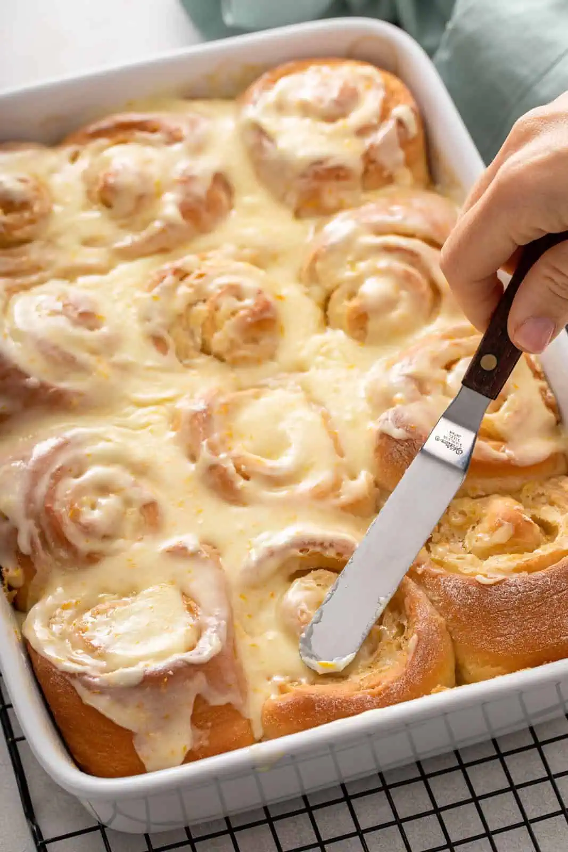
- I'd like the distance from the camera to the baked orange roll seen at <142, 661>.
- 0.526 m.
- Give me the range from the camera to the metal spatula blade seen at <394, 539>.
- Approximately 0.541 m.
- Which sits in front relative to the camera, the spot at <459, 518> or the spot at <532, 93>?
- It's the spot at <459, 518>.
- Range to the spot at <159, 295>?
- Close to 0.612 m.
